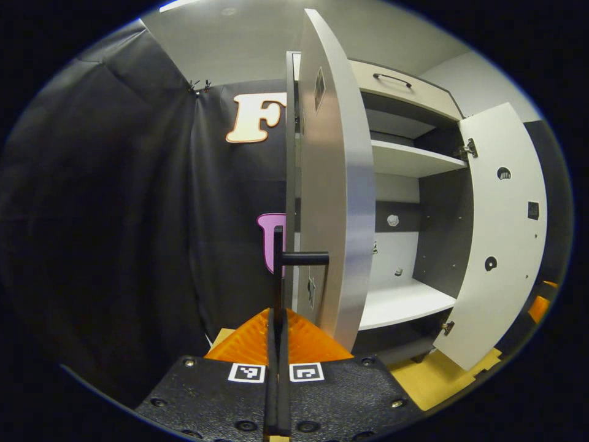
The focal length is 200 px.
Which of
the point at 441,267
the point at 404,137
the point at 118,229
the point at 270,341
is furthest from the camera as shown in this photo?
the point at 404,137

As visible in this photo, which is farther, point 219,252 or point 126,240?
point 219,252

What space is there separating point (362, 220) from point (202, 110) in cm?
98.0

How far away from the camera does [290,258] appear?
0.115 metres

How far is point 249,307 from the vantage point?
0.816 metres

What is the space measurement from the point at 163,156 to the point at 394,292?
97.0 cm

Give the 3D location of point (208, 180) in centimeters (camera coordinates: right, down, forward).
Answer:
(-35.6, -19.3, 74.7)

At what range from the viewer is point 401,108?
0.389 metres

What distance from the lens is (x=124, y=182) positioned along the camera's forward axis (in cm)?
38.1

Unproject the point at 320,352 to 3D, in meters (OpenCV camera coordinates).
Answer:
(0.015, 0.076, 0.079)

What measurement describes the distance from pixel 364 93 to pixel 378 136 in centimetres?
30.9

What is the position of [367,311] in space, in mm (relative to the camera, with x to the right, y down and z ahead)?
(198, 269, 446)

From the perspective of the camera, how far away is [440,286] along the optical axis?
0.495 metres

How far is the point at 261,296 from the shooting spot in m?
0.815

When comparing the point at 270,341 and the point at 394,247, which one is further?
the point at 394,247

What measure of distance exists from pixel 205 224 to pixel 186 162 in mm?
318

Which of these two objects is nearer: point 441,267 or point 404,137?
point 441,267

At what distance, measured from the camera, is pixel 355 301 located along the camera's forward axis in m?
0.107

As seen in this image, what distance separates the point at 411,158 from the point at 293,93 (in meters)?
0.311

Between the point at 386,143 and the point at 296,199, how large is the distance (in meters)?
0.225

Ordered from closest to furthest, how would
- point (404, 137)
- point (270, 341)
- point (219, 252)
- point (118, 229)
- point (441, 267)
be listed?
1. point (270, 341)
2. point (118, 229)
3. point (441, 267)
4. point (404, 137)
5. point (219, 252)

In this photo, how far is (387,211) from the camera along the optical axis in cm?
65.3

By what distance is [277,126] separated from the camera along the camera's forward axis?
29.02 inches
